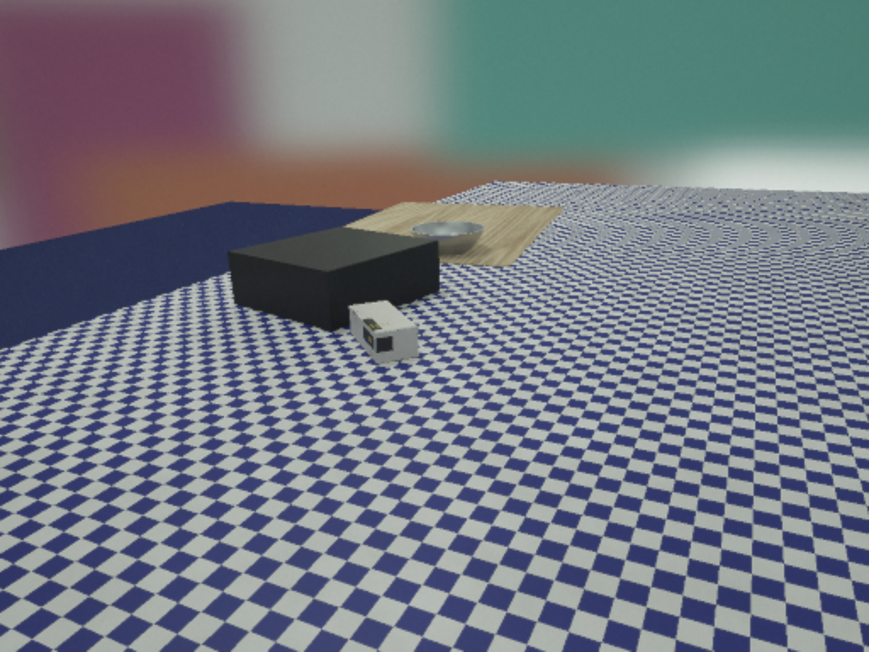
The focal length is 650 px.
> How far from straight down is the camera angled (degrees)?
71 degrees
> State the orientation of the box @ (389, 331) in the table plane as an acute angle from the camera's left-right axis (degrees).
68 degrees
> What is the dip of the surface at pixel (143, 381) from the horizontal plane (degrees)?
0 degrees
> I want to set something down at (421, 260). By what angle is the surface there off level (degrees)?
90 degrees
